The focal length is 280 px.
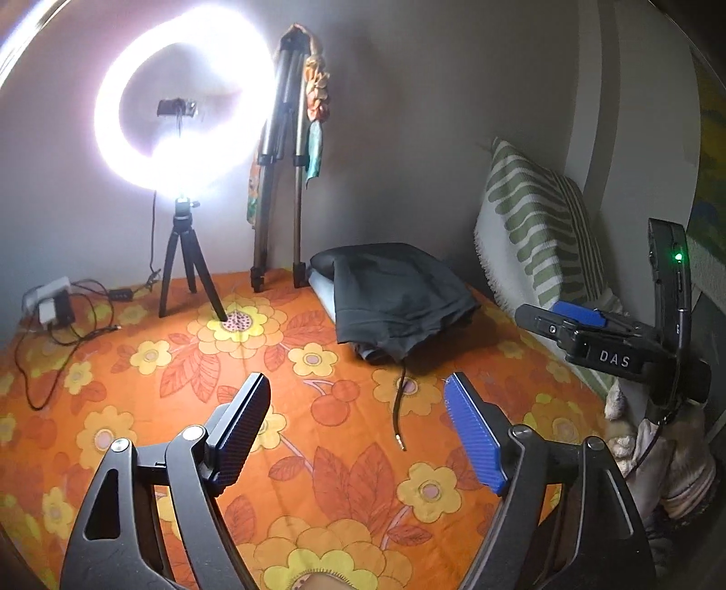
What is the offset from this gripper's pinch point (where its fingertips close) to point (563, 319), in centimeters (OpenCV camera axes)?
(13.8, -2.1, 1.8)

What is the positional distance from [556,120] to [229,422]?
1212mm

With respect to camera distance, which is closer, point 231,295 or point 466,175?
point 231,295

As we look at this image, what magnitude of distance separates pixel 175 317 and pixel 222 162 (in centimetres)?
29.0

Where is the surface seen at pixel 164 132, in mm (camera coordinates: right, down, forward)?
(-302, -261, 297)

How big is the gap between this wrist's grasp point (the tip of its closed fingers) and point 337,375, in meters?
0.250

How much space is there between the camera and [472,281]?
2.950 ft

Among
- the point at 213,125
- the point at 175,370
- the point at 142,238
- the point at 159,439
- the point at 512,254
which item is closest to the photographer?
the point at 159,439

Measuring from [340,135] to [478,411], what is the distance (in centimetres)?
56.1

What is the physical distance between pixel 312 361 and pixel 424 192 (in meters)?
0.501

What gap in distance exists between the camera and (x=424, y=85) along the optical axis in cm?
48.1

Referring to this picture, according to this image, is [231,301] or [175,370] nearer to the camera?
[175,370]

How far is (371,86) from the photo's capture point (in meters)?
0.449

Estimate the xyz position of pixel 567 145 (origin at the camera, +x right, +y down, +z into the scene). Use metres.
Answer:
(0.854, -0.627, 0.756)

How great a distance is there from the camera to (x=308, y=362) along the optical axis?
0.380 m

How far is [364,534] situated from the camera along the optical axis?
19.2 centimetres

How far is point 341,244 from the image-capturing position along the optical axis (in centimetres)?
64.2

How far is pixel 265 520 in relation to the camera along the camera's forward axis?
0.188 metres

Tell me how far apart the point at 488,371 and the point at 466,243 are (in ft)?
1.626

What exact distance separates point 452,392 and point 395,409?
0.801 ft

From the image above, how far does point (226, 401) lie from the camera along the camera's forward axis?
29.6 cm

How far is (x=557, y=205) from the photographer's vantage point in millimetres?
635

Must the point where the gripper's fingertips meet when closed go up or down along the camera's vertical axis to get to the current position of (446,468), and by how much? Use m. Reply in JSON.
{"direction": "down", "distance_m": 0.158}

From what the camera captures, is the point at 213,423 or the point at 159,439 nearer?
the point at 213,423

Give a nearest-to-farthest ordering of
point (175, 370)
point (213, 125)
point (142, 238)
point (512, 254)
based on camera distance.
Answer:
1. point (175, 370)
2. point (213, 125)
3. point (142, 238)
4. point (512, 254)

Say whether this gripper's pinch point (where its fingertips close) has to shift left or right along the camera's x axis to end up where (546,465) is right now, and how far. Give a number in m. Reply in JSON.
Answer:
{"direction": "right", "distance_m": 0.052}

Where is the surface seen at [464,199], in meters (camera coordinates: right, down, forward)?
(0.300, -0.280, 0.706)
